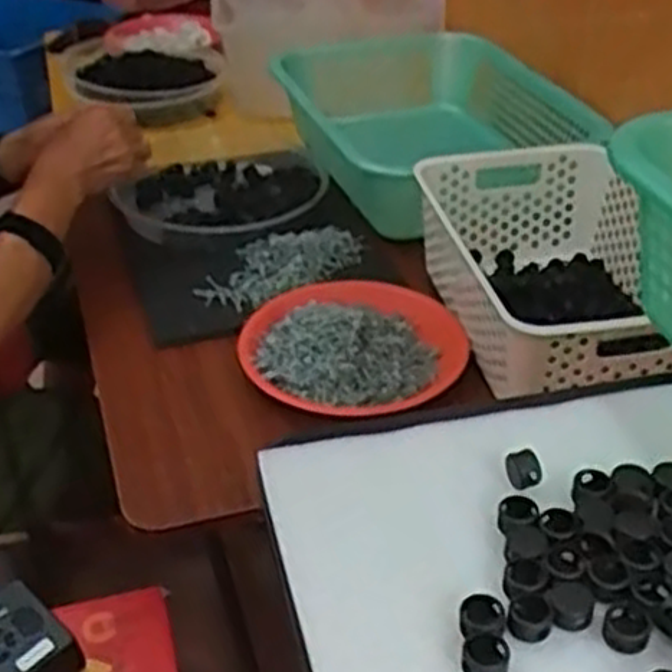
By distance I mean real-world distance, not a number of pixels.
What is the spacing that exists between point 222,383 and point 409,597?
0.480 metres

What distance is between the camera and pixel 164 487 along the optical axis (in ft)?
2.522

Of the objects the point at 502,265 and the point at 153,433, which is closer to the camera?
the point at 153,433

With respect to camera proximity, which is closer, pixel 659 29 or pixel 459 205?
pixel 459 205

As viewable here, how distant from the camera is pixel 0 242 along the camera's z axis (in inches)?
34.72

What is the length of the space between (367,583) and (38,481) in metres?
0.716

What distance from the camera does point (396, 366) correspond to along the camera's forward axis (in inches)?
33.37

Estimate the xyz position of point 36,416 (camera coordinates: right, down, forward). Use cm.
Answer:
(-31.4, 8.5, 105.0)

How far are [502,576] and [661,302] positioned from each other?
0.646ft

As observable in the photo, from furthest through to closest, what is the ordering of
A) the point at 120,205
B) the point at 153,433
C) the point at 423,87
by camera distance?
the point at 423,87
the point at 120,205
the point at 153,433

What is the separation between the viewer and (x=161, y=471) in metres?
0.782

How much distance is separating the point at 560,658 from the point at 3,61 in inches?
90.17

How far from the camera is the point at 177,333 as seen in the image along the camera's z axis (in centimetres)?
92.0

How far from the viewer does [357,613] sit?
1.250ft

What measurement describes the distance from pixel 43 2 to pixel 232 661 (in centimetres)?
189.9

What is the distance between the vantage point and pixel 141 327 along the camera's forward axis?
0.935 m

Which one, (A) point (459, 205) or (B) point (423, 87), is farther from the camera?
(B) point (423, 87)

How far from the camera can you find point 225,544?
50.07 inches

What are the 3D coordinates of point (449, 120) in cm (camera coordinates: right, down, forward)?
(15.9, -30.1, 138.9)

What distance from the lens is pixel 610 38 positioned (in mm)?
1222

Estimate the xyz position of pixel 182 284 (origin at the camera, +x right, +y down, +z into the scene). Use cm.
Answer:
(-15.1, -5.1, 97.8)

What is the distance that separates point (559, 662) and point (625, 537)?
0.063 metres

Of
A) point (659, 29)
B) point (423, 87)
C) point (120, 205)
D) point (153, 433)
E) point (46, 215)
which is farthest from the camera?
point (423, 87)
